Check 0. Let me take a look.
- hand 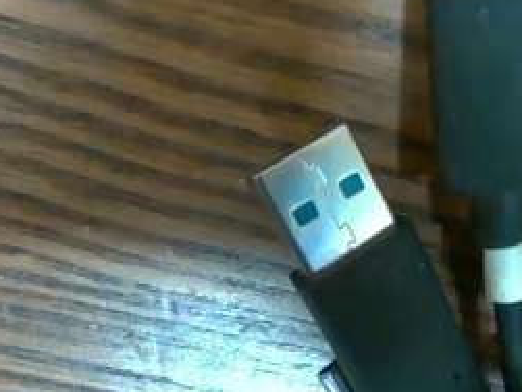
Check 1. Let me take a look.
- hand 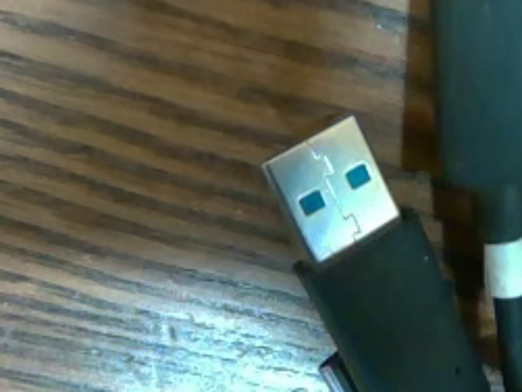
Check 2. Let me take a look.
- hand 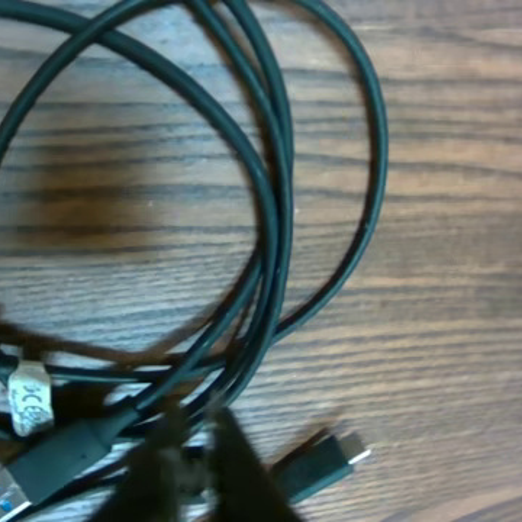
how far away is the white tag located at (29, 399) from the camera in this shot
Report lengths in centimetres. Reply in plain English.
In camera coordinates, the white tag located at (29, 399) has a depth of 12.5 cm.
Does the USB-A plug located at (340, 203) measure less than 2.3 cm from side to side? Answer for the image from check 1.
Yes
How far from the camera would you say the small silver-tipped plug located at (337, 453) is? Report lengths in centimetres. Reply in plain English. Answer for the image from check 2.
The small silver-tipped plug located at (337, 453) has a depth from the camera of 15.1 cm.
